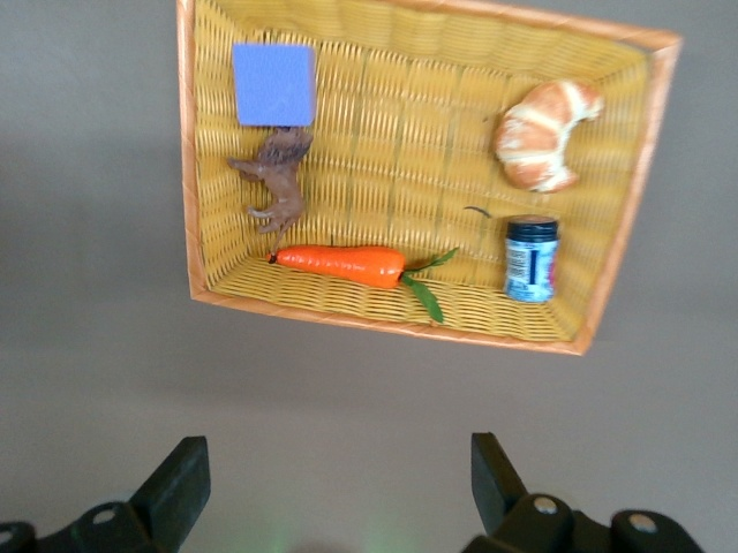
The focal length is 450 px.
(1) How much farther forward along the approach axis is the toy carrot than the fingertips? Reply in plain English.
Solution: The fingertips would draw level with the toy carrot after a forward move of 285 millimeters.
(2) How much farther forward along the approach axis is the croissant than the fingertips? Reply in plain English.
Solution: The fingertips would draw level with the croissant after a forward move of 237 millimeters.
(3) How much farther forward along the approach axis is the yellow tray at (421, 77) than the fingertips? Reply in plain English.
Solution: The fingertips would draw level with the yellow tray after a forward move of 275 millimeters.
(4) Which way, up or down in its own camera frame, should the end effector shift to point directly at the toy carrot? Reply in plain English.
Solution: Seen from the hand camera, aiming at the toy carrot calls for a shift up.
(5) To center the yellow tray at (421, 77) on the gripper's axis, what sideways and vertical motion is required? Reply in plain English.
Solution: The sideways and vertical offset from the gripper's axis to the yellow tray at (421, 77) is 60 millimeters right and 216 millimeters up.
